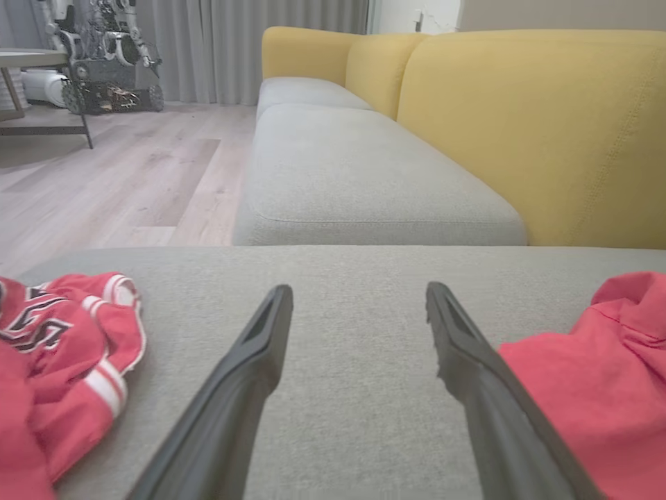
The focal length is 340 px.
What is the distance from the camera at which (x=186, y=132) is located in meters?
2.36

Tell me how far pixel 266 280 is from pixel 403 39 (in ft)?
5.48

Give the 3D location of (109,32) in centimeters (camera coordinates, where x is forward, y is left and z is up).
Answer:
(270.1, 171.3, 166.9)

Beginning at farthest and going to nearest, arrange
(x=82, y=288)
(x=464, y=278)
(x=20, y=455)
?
(x=464, y=278) → (x=82, y=288) → (x=20, y=455)

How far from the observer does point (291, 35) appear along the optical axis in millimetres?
2552

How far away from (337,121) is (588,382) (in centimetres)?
109.0

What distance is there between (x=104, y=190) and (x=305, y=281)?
145.1 cm

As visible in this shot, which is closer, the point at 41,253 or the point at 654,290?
the point at 654,290

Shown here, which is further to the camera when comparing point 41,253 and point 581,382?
point 41,253

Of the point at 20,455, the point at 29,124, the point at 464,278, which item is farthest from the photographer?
the point at 29,124

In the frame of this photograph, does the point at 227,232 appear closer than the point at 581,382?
No

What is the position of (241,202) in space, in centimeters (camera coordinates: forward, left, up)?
(66.3, 17.3, 9.0)

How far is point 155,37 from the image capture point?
3.12m

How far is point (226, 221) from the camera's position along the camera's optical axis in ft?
4.21

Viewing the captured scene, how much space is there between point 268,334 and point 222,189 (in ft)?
5.13

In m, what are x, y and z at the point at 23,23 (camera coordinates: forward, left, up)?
(2.853, 2.550, 1.868)

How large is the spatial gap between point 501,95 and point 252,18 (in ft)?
10.33

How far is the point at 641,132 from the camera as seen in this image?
51.7 cm

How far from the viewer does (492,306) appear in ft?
1.04

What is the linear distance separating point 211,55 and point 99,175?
223.5cm

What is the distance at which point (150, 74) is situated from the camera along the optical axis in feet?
9.48

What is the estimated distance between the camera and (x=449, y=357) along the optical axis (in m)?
0.08

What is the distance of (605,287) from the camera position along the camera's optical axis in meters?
0.26
